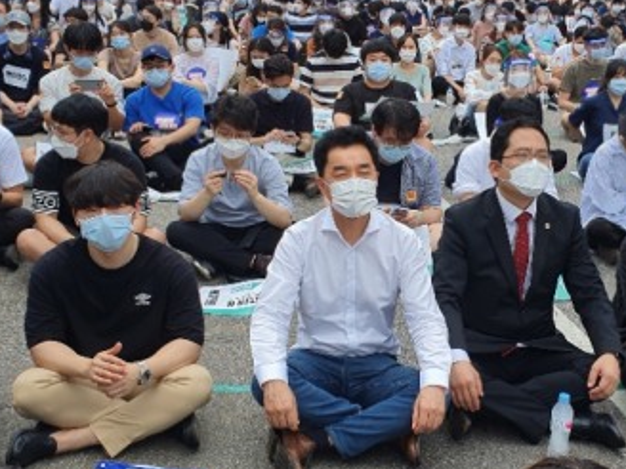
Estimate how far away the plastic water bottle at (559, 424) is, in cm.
385.0
